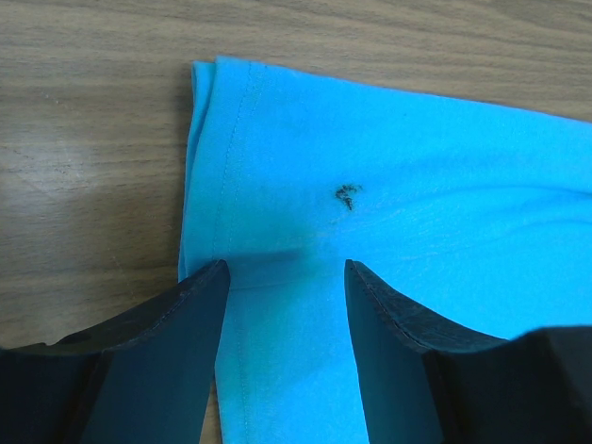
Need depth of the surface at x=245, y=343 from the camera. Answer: 16.2 cm
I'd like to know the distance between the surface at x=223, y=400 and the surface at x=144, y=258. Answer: 7.3 cm
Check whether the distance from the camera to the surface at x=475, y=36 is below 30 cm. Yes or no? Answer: Yes
